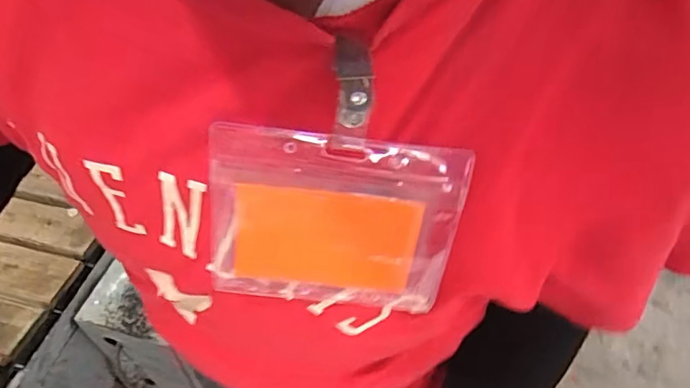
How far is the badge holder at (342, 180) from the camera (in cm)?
20.1
